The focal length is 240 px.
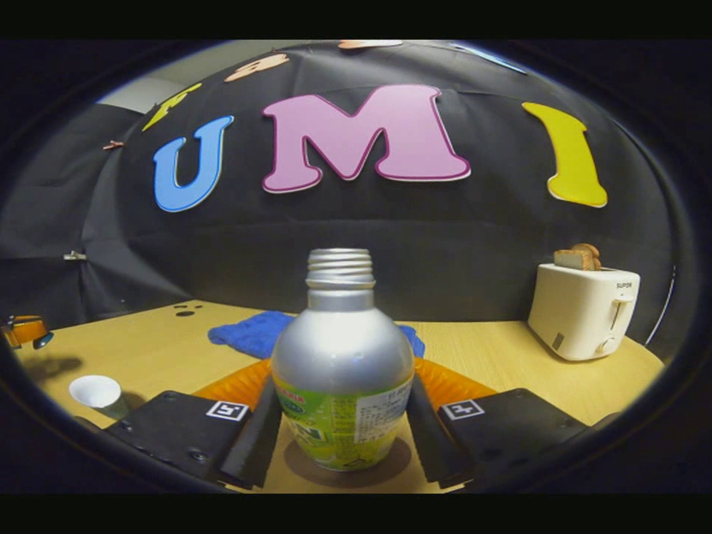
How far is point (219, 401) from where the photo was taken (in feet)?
0.226

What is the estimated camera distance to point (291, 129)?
38.3 cm

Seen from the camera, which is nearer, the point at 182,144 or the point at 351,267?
the point at 351,267

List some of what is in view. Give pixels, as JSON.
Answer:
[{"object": "water bottle", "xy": [342, 386]}]

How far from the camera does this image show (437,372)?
109mm

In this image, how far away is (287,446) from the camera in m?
0.143

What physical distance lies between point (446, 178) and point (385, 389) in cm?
38.6

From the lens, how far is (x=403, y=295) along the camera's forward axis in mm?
450

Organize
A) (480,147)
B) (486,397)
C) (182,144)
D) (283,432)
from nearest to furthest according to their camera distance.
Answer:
(486,397) < (283,432) < (480,147) < (182,144)

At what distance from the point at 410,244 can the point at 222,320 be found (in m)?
0.450

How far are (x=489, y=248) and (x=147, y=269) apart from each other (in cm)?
78.4

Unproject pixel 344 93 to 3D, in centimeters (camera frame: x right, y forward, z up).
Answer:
(-1.6, 34.6, 38.6)

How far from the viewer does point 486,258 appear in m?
0.388

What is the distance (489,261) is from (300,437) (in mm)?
420

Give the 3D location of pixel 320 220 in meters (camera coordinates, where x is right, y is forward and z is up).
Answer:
(-0.065, 0.428, 0.098)

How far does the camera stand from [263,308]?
52.2cm

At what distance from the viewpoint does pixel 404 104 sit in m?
0.331

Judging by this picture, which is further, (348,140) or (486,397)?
(348,140)
